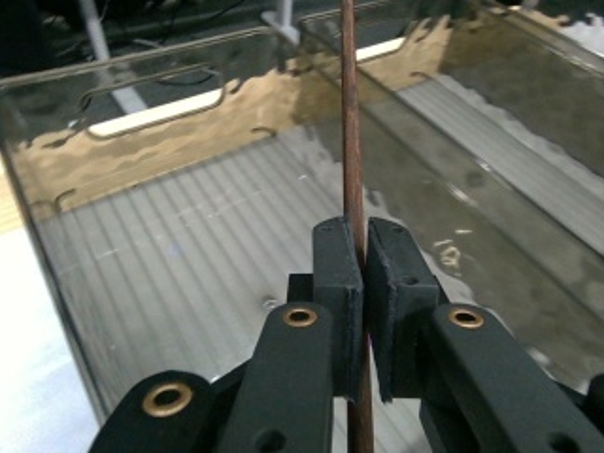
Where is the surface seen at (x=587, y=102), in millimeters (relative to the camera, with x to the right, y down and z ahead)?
(200, -87, 276)

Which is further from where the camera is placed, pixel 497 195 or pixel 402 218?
pixel 402 218

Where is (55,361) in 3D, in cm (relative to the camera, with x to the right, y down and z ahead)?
(-11.4, 6.2, 19.4)

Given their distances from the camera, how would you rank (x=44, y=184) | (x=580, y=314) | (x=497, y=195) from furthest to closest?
(x=44, y=184)
(x=497, y=195)
(x=580, y=314)

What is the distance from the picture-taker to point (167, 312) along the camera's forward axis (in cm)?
21.2

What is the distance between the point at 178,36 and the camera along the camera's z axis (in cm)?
162.4

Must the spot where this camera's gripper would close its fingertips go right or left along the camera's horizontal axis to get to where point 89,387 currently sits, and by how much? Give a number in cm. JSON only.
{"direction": "left", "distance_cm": 7.5}

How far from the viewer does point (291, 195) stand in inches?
10.52

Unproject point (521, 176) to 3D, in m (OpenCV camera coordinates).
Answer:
(0.167, -0.038, 0.302)

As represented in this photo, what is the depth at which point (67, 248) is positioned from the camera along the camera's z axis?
22.1 centimetres

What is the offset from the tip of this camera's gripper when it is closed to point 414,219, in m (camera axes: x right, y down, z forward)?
(0.043, -0.011, 0.095)

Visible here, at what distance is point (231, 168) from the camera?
0.913 feet

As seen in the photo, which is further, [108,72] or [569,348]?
[108,72]

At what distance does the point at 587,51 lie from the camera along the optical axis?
10.98 inches

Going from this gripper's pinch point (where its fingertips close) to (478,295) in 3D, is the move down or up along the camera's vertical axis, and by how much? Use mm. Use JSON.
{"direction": "down", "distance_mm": 25}

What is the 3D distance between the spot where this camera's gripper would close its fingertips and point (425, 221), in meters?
0.100

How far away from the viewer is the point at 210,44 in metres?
0.239

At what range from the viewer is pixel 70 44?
4.854ft

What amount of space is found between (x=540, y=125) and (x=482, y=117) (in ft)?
0.155

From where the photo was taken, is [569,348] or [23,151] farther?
[23,151]

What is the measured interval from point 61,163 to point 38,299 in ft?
0.254

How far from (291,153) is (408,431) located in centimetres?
18.9

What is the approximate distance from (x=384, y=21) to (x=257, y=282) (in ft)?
0.734

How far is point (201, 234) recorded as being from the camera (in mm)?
243

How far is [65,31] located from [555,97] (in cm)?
174.6

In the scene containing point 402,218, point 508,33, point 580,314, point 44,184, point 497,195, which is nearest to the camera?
point 580,314

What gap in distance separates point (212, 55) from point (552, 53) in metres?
0.237
